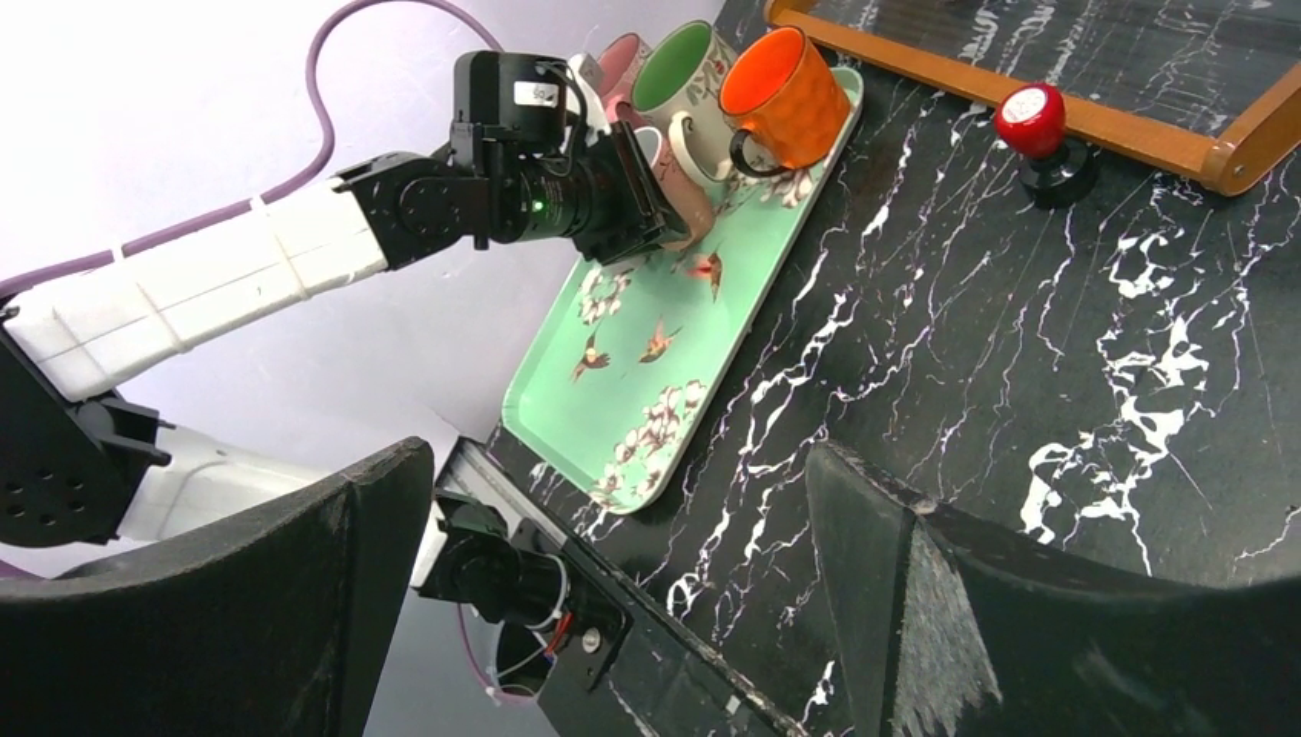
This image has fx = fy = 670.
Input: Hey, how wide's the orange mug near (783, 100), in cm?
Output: 9.1 cm
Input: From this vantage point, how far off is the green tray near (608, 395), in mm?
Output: 663 mm
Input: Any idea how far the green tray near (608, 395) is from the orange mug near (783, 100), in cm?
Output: 31.1 cm
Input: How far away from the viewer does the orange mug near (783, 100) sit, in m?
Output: 0.530 m
